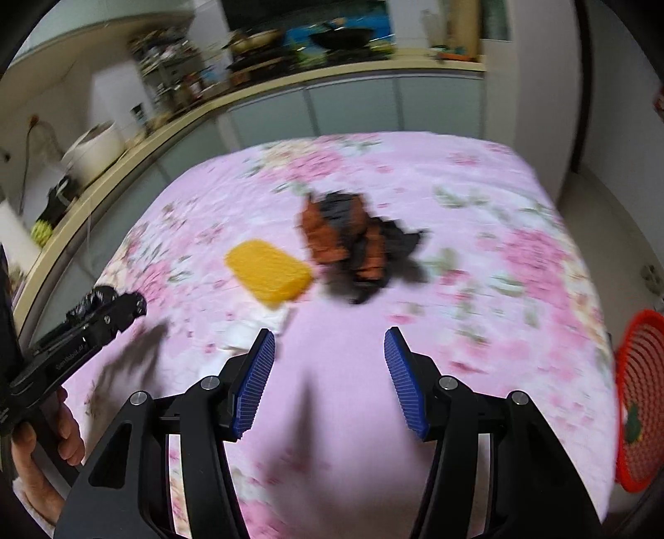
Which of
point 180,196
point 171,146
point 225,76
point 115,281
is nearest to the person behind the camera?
point 115,281

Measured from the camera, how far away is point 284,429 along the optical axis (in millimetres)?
137

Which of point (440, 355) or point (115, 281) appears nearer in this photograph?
point (440, 355)

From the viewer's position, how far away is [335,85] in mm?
809

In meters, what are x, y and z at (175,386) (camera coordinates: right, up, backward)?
(-0.127, -0.095, -0.168)

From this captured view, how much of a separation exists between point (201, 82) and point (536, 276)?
1650 mm

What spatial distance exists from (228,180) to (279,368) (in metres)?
0.32

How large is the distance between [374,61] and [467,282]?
0.98 m

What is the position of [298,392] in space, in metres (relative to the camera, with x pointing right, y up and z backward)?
(-0.020, -0.078, -0.153)

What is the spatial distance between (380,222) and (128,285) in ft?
1.08

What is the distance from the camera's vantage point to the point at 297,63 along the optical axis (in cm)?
109.7

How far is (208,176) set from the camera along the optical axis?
0.39 m

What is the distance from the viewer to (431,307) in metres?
0.17

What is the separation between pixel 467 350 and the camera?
0.14 m

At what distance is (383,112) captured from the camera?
34.66 inches

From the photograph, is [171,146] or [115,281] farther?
[171,146]

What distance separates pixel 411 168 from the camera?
28.7 centimetres

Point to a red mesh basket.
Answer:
[635,398]
